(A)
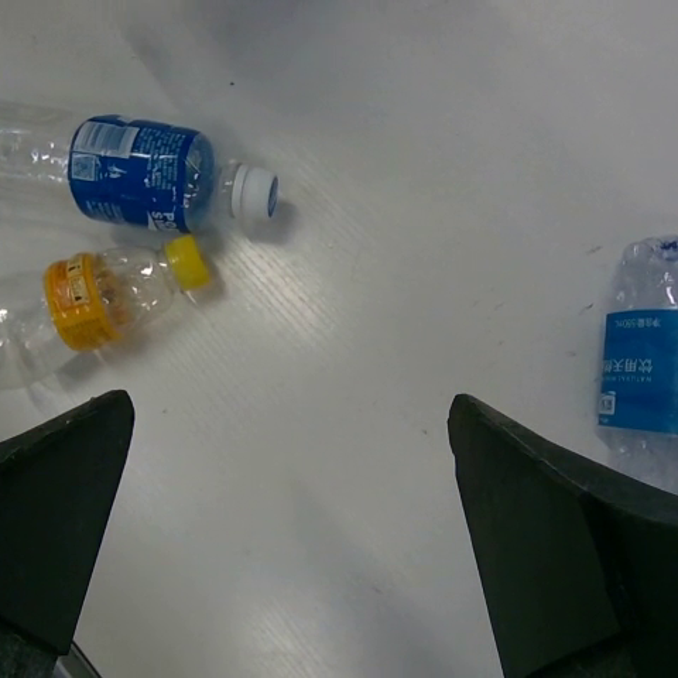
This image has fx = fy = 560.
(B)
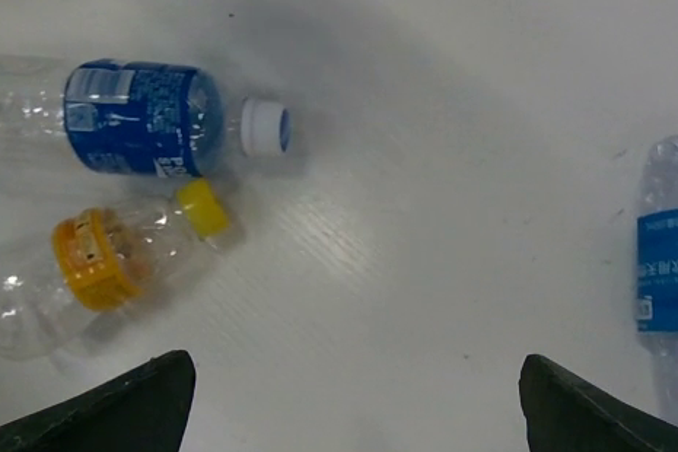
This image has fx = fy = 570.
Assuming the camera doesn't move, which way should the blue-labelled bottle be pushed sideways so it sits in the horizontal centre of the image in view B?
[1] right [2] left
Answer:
1
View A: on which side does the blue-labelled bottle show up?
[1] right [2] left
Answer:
1
